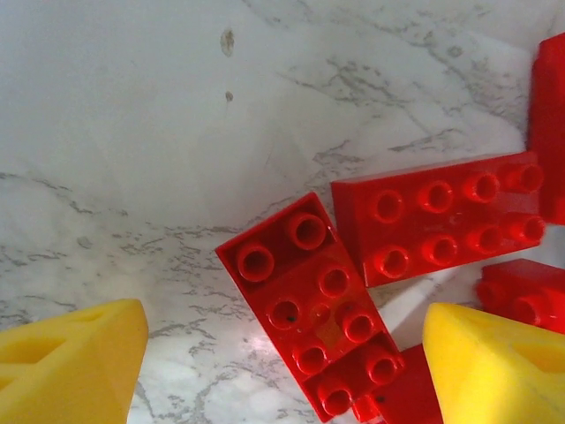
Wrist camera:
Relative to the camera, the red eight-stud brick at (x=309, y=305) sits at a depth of 97 millimeters.
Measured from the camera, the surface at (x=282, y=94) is 109 millimeters away.
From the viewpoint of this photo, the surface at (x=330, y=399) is 105 millimeters away.
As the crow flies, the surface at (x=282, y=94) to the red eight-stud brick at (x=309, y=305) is 65 millimeters.
